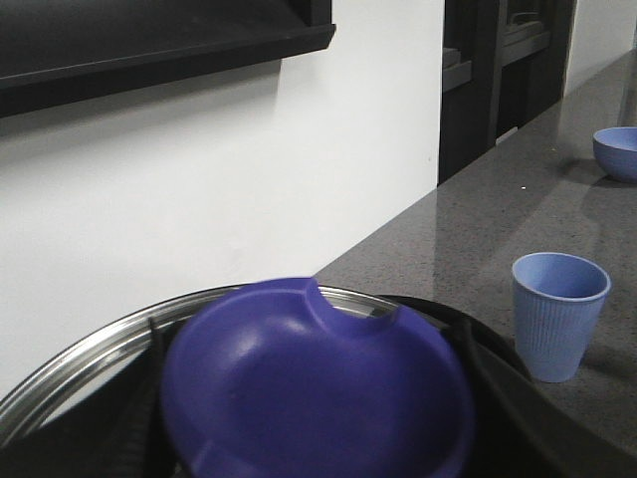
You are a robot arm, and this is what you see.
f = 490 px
The range from the camera to the point at (50, 433) is six centimetres.
The distance from the point at (320, 163) to the point at (161, 72) is thirty centimetres.
The z-distance from the camera to the point at (320, 163) is sixty-three centimetres.
Of the point at (161, 72) and the point at (560, 423), nearest the camera position is the point at (560, 423).
From the point at (213, 441) to the point at (560, 423) it is five centimetres.
